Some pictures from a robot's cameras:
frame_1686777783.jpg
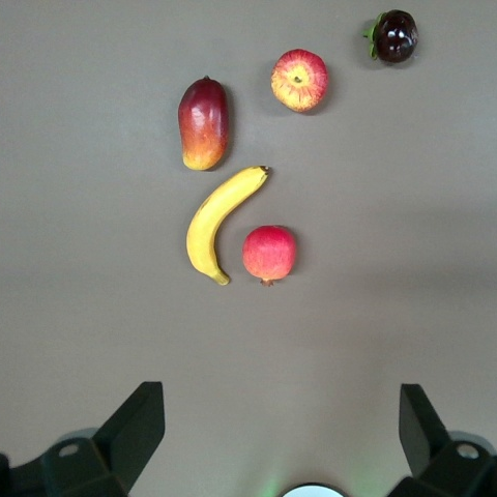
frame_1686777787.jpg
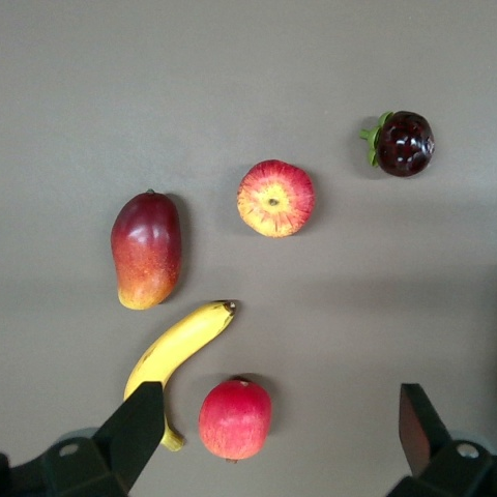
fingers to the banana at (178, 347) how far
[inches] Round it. 11in
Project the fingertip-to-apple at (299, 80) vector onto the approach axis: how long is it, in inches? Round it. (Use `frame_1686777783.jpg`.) 14in
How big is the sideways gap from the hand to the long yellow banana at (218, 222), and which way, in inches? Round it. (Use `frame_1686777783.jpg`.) left 5in
